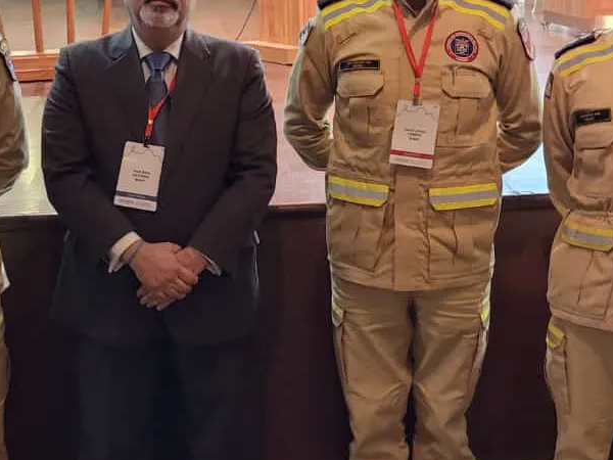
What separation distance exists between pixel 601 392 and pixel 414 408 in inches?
19.9

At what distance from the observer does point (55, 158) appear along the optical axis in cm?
183

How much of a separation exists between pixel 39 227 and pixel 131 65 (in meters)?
0.57

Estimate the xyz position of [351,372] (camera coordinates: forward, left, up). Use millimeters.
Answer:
(2030, -91, -287)

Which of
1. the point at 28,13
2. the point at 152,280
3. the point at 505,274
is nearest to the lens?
the point at 152,280

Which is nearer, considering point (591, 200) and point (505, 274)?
point (591, 200)

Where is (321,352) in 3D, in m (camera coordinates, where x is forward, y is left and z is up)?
(2.39, -0.03, -0.29)

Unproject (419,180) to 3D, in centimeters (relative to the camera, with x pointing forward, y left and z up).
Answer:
(191, -22, 9)

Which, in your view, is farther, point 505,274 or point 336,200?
point 505,274

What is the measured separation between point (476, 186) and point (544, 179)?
2.17ft

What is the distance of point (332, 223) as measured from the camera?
1990 mm

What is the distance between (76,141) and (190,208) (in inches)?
9.6

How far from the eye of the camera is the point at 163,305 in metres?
1.83

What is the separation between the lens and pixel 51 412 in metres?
2.37

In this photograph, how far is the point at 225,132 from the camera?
187 cm

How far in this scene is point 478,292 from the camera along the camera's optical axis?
77.9 inches

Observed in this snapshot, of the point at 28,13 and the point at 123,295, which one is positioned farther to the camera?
the point at 28,13

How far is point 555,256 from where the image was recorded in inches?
76.9

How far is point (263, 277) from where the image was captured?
2316mm

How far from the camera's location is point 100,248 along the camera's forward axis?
1.80 metres

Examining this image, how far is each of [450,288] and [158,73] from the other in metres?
0.69

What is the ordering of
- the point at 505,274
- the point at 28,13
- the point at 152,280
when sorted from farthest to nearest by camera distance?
1. the point at 28,13
2. the point at 505,274
3. the point at 152,280

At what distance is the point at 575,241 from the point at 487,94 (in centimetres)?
33
